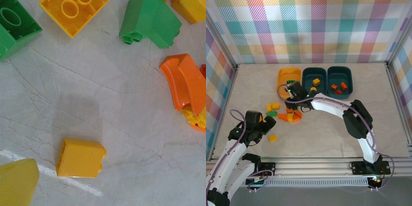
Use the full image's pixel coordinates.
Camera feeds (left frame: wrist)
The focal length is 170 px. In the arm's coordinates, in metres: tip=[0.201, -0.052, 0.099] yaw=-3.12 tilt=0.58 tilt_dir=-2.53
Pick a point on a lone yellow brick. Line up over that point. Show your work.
Lone yellow brick: pixel (80, 158)
Spot straight below the gripper: (80, 128)
Error right in the image ≈ -0.005 m
Error up in the image ≈ -0.023 m
Image right, in the arm's axes = (cos(yaw), sin(yaw)) = (cos(-3.12), sin(-3.12)) = (-1.000, -0.022)
Image up, in the arm's axes = (-sin(yaw), cos(yaw)) = (0.022, -1.000)
Move = error right × image right + error up × image up = -0.005 × (-1.000, -0.022) + (-0.023) × (0.022, -1.000) = (0.004, 0.023) m
Target = tip + move = (0.201, -0.052) + (0.004, 0.023) = (0.205, -0.029) m
Distance to move = √(0.004² + 0.023²) = 0.023 m
Lined up to begin with (within 0.02 m)? 0.023 ≥ 0.02, so no
